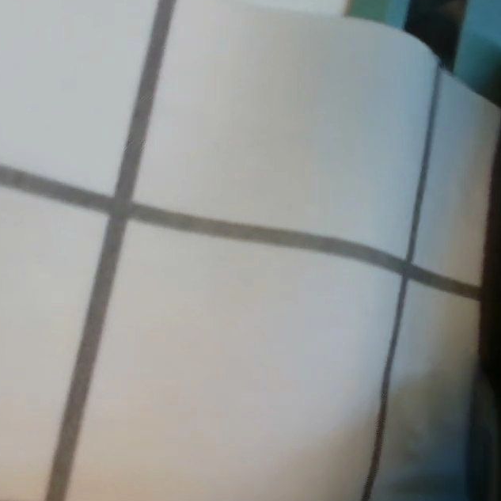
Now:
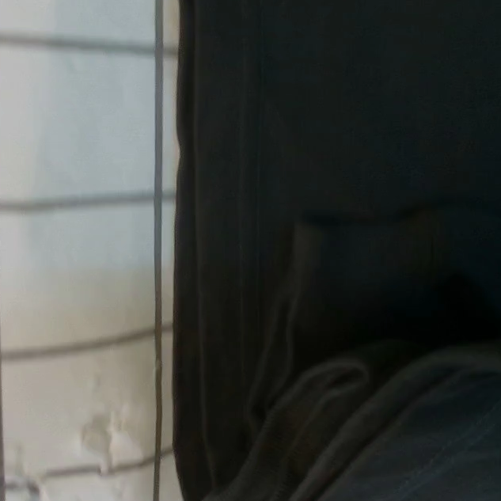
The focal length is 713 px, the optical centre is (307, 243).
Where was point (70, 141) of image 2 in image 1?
out of view
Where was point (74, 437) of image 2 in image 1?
out of view
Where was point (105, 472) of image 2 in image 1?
out of view
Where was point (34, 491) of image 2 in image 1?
out of view
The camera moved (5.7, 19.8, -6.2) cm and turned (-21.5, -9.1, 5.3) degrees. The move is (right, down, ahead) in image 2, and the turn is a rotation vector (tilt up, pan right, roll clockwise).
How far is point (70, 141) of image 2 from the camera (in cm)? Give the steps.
In image 1: out of view, so can't triangulate
Estimated depth: about 20.2 cm
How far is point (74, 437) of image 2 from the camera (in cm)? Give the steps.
In image 1: out of view, so can't triangulate
Estimated depth: about 22.3 cm
